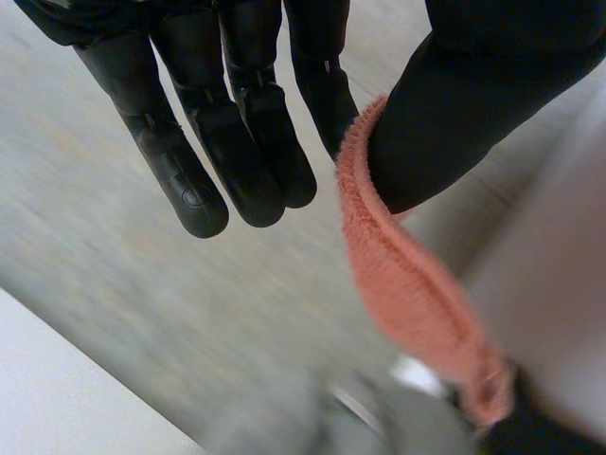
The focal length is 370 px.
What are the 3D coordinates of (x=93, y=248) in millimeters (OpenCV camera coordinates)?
(-308, 27, 541)

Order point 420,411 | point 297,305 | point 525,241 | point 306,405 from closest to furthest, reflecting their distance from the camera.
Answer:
point 420,411 → point 306,405 → point 525,241 → point 297,305

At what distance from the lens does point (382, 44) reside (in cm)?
56.2

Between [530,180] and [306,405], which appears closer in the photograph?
[306,405]

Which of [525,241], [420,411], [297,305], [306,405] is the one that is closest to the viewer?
[420,411]

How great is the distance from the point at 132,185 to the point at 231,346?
0.912 ft

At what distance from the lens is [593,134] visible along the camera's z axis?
0.513 meters

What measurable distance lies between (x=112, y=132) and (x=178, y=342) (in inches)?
12.79

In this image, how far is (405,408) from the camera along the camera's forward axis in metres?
0.292

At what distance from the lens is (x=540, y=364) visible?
314 mm

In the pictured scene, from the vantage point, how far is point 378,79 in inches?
22.08

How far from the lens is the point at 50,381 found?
49.3cm

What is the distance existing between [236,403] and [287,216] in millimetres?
284

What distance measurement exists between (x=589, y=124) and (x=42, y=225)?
0.815 m

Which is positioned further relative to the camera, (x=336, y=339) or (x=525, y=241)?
(x=336, y=339)

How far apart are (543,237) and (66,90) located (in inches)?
26.82

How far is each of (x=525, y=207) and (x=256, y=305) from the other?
0.421m

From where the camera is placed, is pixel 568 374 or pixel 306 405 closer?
pixel 568 374

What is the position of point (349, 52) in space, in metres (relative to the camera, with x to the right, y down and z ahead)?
(0.069, -0.270, 0.561)

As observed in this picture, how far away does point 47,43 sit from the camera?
0.546 meters

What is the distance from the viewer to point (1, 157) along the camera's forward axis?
539 millimetres

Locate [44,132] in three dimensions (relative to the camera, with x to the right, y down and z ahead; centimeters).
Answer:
(-38.3, -14.5, 54.2)

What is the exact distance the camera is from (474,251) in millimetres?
558
